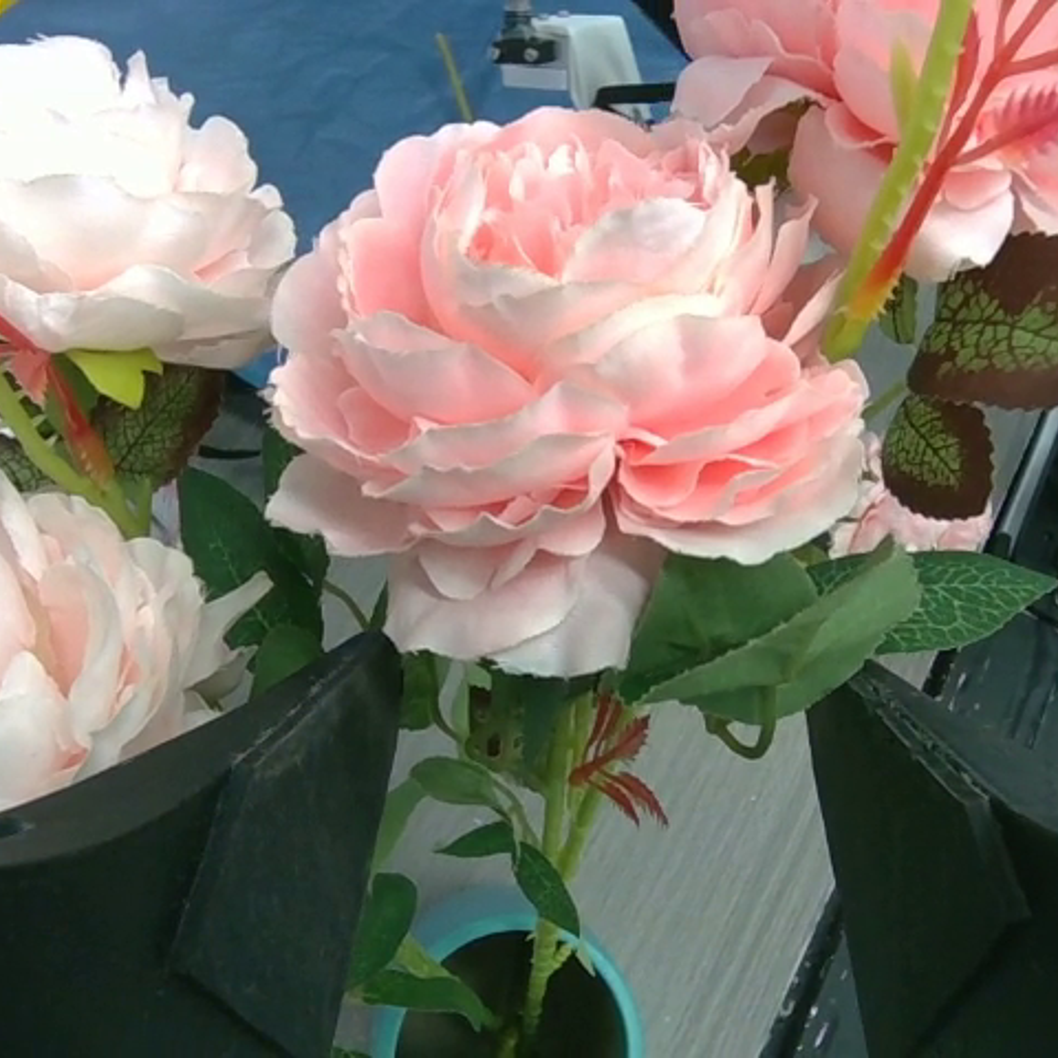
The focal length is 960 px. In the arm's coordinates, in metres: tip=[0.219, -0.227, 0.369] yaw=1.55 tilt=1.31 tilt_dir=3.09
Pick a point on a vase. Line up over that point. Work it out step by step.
Vase: at (474, 926)
Spot straight below the gripper: (595, 649)
Offset right in the picture ≈ -0.014 m
Offset up in the picture ≈ -0.035 m
Picture right, in the arm's axes = (cos(yaw), sin(yaw)) = (cos(1.55), sin(1.55)) = (0.021, 1.000)
Picture up, in the arm's axes = (-sin(yaw), cos(yaw)) = (-1.000, 0.021)
Move = offset right × picture right + offset up × picture up = -0.014 × (0.021, 1.000) + (-0.035) × (-1.000, 0.021) = (0.035, -0.015) m
New position = tip + move = (0.219, -0.227) + (0.035, -0.015) = (0.254, -0.242) m
Length of the move = √(0.035² + (-0.015)²) = 0.038 m
Lined up before moving (within 0.02 m)? 0.038 ≥ 0.02, so no
